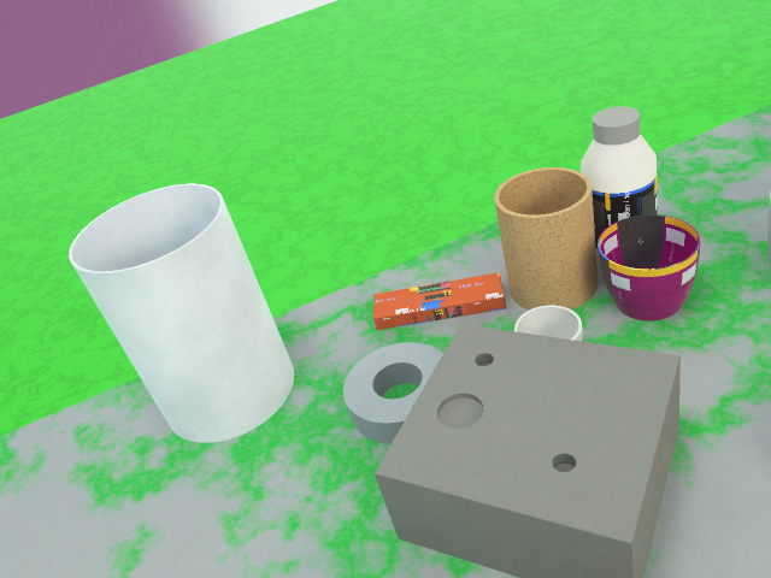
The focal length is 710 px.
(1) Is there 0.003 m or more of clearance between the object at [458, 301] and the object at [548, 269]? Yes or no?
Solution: yes
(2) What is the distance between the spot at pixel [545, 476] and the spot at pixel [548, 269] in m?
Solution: 0.180
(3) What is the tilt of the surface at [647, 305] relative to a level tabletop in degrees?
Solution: 76
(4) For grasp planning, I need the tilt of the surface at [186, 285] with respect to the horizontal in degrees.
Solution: 90
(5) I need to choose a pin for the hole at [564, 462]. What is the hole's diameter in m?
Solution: 0.011
